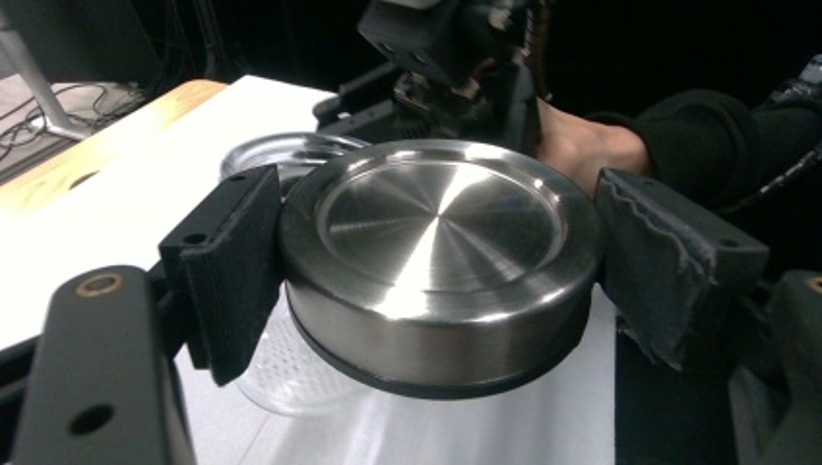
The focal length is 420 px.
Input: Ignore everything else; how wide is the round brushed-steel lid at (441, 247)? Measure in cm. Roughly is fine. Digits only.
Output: 7
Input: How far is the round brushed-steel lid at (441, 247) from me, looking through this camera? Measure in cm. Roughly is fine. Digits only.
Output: 10
